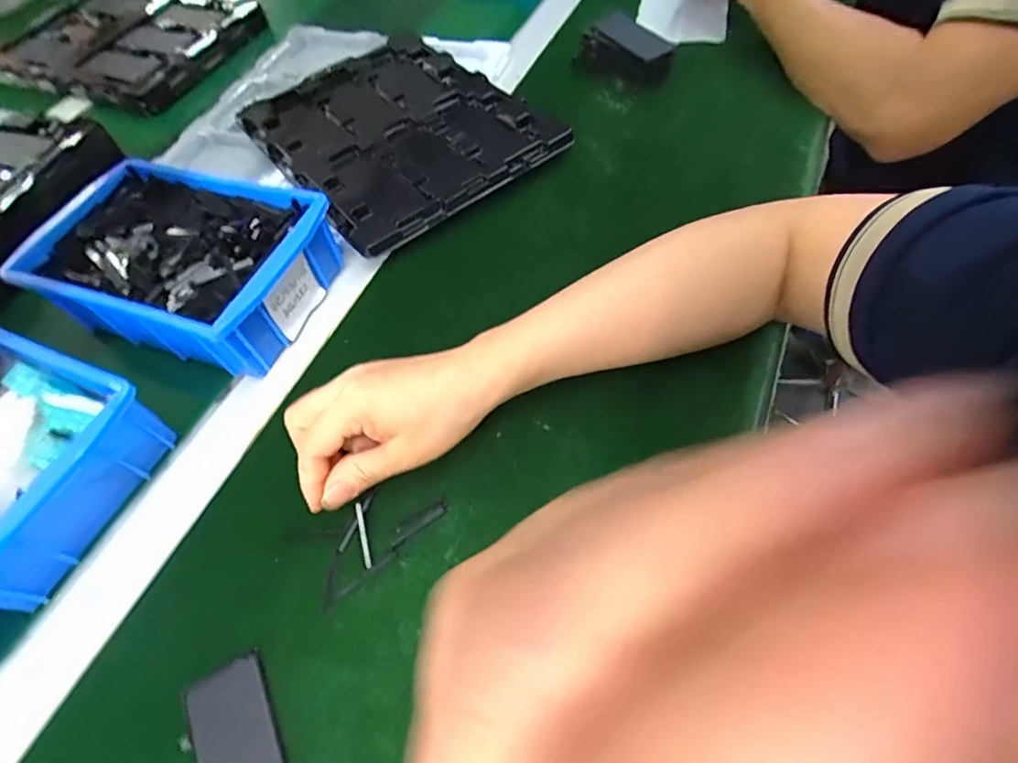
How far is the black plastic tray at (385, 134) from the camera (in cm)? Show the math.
Edge pixels: (350, 246), (564, 123)
True size ≈ 23.9 cm
Apparent size = √((564 - 350)² + (246 - 123)²) = 247 px
Focal length ≈ 520 px
Depth = focal length · true size / apparent size = 520 · 23.9 / 247 = 50.3 cm
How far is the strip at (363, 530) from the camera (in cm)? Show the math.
Edge pixels: (357, 500), (368, 569)
True size ≈ 4.1 cm
Apparent size = √((368 - 357)² + (569 - 500)²) = 70 px
Depth = focal length · true size / apparent size = 520 · 4.1 / 70 = 30.5 cm
